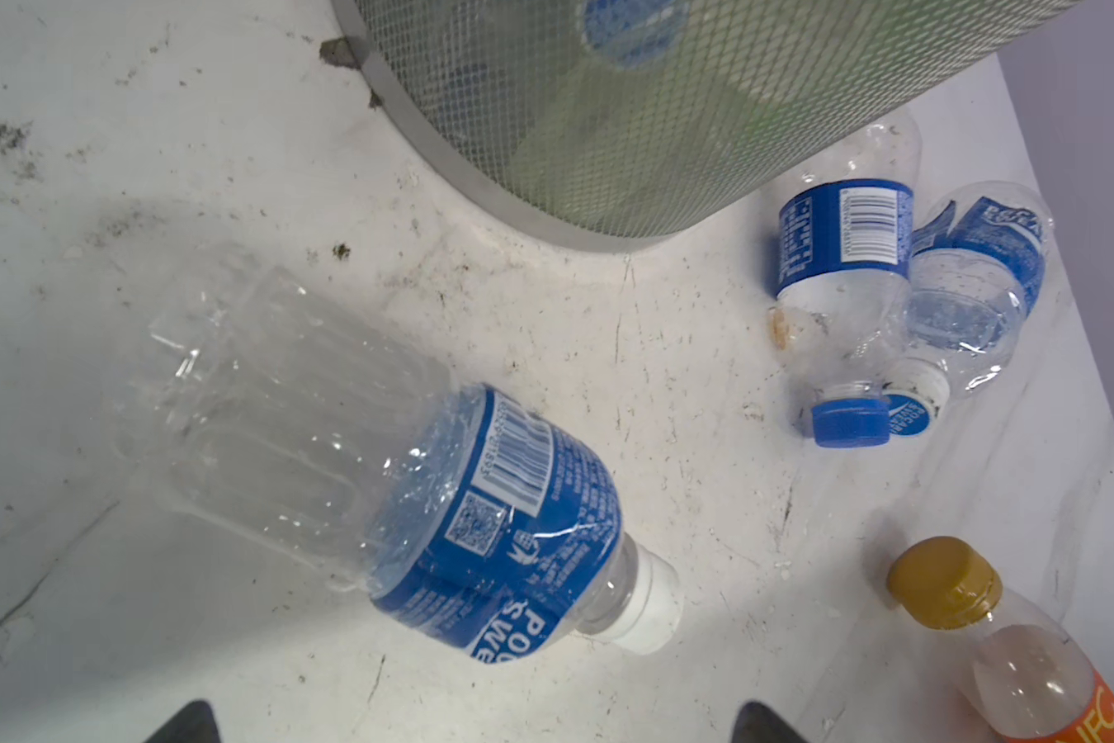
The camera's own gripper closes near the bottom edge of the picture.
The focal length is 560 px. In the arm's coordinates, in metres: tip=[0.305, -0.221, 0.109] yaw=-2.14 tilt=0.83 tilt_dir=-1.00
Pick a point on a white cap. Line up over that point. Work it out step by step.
White cap: pixel (917, 387)
Where the gripper would land: (356, 671)
Gap right in the image ≈ 0.250 m
Gap up in the image ≈ 0.105 m
Image right, in the arm's axes = (cos(yaw), sin(yaw)) = (cos(-2.14), sin(-2.14)) = (-0.539, -0.842)
Image up, in the arm's axes = (-sin(yaw), cos(yaw)) = (0.842, -0.539)
Move = gap right · image right + gap up · image up = 0.250 · (-0.539, -0.842) + 0.105 · (0.842, -0.539) = (-0.046, -0.267) m
Target = tip + move = (0.305, -0.221) + (-0.046, -0.267) = (0.259, -0.488) m
Length of the move = √((-0.046)² + (-0.267)²) = 0.271 m
Already lined up (within 0.02 m)? 0.271 ≥ 0.02, so no
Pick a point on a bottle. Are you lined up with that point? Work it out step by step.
Bottle: pixel (1026, 676)
Where the gripper would land: (356, 671)
Gap right in the image ≈ 0.306 m
Gap up in the image ≈ -0.018 m
Image right, in the arm's axes = (cos(yaw), sin(yaw)) = (cos(-2.14), sin(-2.14)) = (-0.539, -0.842)
Image up, in the arm's axes = (-sin(yaw), cos(yaw)) = (0.842, -0.539)
Move = gap right · image right + gap up · image up = 0.306 · (-0.539, -0.842) + (-0.018) · (0.842, -0.539) = (-0.180, -0.248) m
Target = tip + move = (0.305, -0.221) + (-0.180, -0.248) = (0.125, -0.469) m
Length of the move = √((-0.180)² + (-0.248)²) = 0.306 m
Lined up (within 0.02 m)? 0.306 ≥ 0.02, so no
